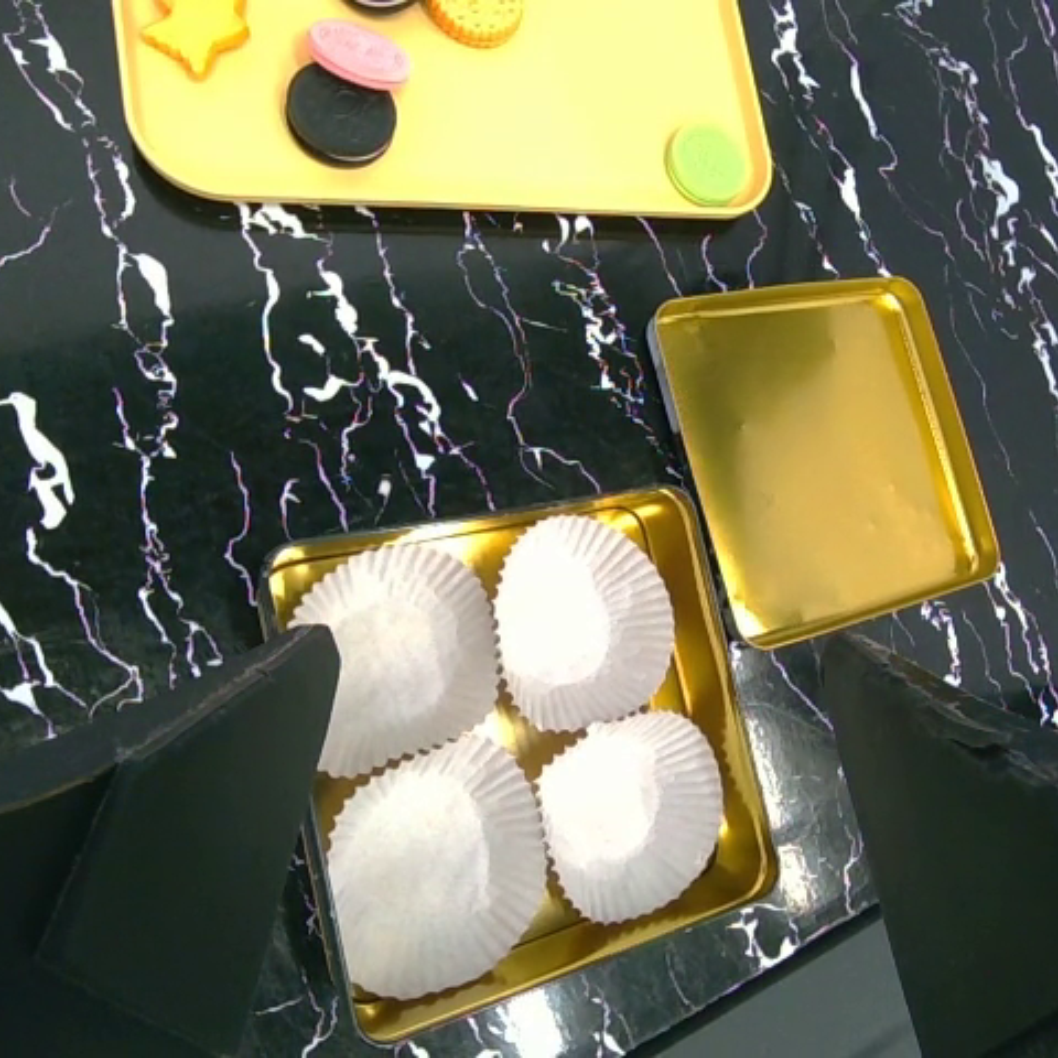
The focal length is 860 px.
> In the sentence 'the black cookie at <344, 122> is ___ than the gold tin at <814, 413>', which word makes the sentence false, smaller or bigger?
bigger
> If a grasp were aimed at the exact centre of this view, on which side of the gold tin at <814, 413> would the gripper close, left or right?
left
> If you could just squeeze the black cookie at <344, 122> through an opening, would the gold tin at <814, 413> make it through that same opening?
no
